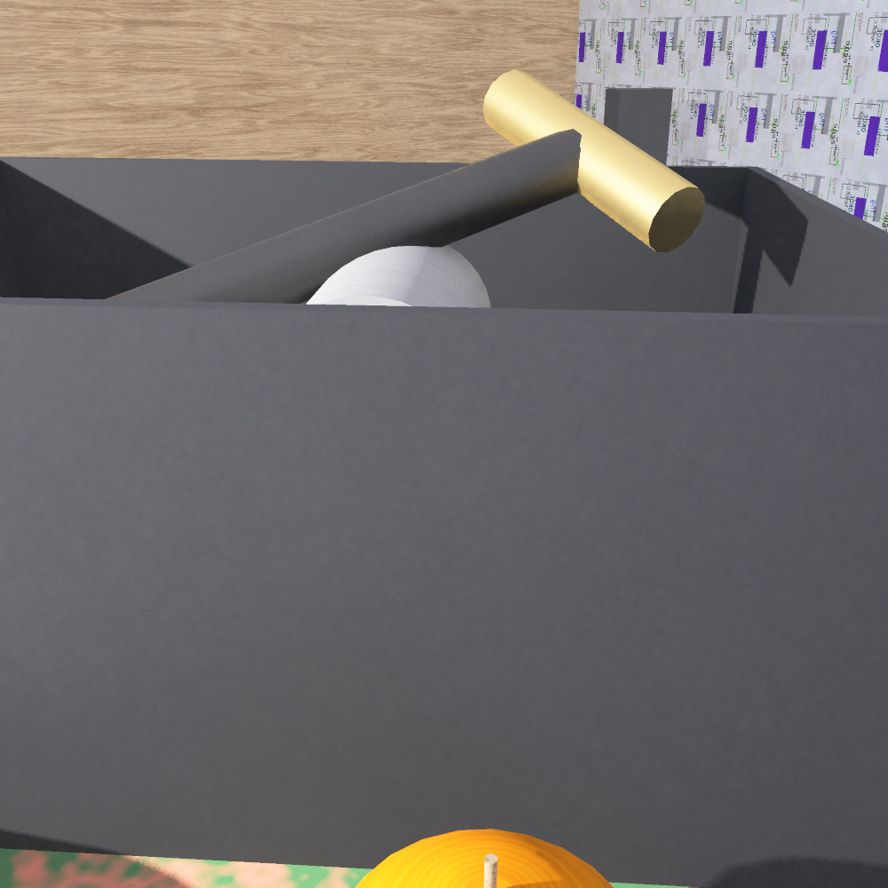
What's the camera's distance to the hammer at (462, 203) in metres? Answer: The depth is 0.356 m.
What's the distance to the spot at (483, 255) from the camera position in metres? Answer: The depth is 0.510 m.
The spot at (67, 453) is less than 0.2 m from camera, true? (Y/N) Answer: N.
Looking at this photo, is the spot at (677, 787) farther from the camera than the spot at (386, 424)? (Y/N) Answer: Y.
